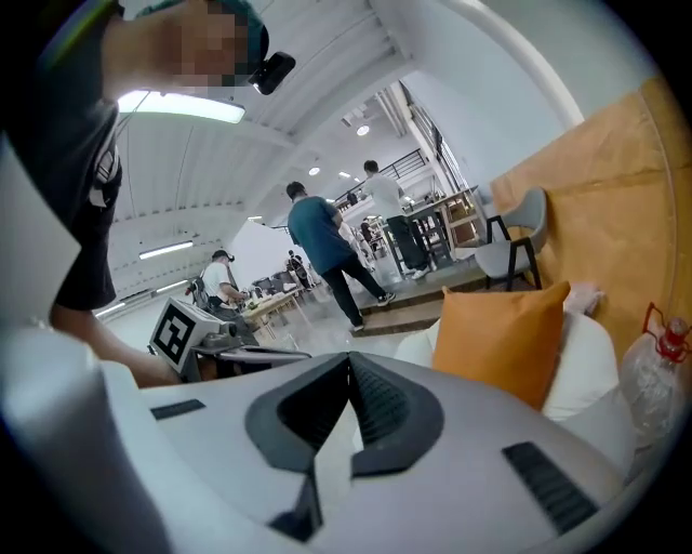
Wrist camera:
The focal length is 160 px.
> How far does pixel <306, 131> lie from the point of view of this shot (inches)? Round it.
Close to 73 inches.
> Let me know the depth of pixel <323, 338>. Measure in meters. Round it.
The camera is 2.16 meters from pixel <323, 338>.
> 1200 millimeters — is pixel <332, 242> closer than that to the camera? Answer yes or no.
no
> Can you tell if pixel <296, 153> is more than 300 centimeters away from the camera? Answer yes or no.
no
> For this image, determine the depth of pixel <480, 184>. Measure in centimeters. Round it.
Roughly 164 centimeters from the viewpoint.
